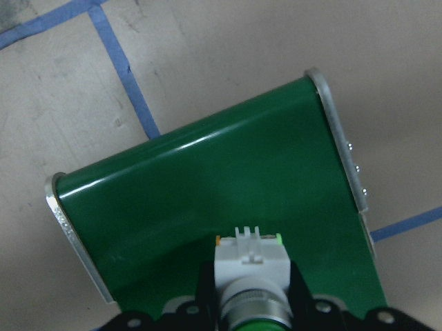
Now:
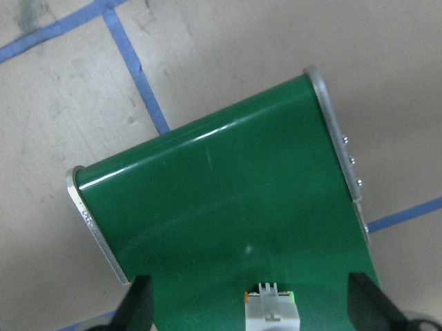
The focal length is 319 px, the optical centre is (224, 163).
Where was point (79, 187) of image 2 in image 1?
[59, 196]
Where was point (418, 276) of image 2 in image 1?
[419, 288]
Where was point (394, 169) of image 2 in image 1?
[394, 176]
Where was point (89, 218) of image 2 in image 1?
[70, 231]
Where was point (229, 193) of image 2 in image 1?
[225, 202]
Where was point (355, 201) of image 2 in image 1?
[361, 212]
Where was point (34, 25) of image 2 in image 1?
[13, 20]
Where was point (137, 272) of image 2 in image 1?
[122, 289]
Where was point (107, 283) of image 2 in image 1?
[90, 299]
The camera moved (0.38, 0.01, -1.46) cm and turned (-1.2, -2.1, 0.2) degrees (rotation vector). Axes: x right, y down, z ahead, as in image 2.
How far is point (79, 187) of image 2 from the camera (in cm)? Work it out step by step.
Same point in image 1: (59, 196)
Lens distortion: small
Corrected for the turn = (59, 196) rotated by (1.2, 2.1, -0.2) degrees = (74, 189)
Parallax in x = 74 − 79 = -5 px, too small to triangulate
Estimated depth ≈ 19.3 cm
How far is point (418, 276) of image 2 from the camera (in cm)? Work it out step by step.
Same point in image 1: (419, 288)
Lens distortion: small
Corrected for the turn = (419, 288) rotated by (1.2, 2.1, -0.2) degrees = (434, 282)
Parallax in x = 434 − 418 = 16 px
Pixels from centre = 434 − 224 = 210 px
Depth = (focal length × move right − pixels from centre × move ahead) ÷ parallax = (319 × 0.38 − 210 × (-1.46)) ÷ 16 = (121.22 − (-306.6)) ÷ 16 = 427.82 ÷ 16 = 26.7 cm
